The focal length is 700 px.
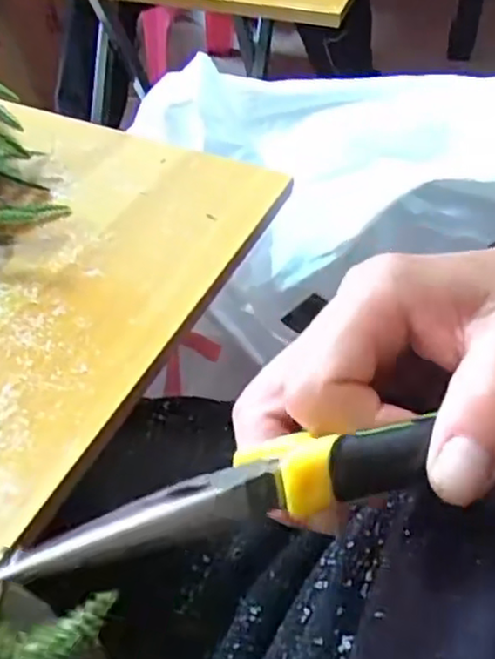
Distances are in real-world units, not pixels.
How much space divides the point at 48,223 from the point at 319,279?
219 mm

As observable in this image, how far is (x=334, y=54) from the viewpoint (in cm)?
125.0

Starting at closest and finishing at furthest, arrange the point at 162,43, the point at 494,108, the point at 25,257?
the point at 25,257 < the point at 494,108 < the point at 162,43

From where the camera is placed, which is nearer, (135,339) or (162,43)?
(135,339)

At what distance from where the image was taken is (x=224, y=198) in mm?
463

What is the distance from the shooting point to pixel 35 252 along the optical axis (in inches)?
16.71

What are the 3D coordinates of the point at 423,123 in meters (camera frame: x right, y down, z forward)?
(0.156, -0.183, 0.595)

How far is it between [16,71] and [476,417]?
60.47 inches

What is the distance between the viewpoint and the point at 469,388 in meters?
0.179

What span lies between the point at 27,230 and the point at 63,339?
9.7 cm

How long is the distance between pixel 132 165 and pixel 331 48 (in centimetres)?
87.9

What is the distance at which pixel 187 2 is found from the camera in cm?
75.0

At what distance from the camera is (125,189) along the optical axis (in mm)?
469

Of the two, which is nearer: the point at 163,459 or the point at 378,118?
the point at 163,459

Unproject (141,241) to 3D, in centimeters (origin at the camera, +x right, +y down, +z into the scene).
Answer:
(-6.5, -5.5, 43.2)

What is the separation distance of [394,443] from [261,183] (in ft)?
1.062

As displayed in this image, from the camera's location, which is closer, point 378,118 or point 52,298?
point 52,298

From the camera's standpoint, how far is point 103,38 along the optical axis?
1.101 metres

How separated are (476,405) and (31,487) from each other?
209mm

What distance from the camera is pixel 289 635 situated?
0.808ft

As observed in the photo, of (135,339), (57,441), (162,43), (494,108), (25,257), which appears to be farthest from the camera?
(162,43)

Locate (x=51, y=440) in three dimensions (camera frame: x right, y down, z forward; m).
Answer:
(-0.088, 0.050, 0.329)

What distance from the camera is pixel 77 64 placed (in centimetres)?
111.6
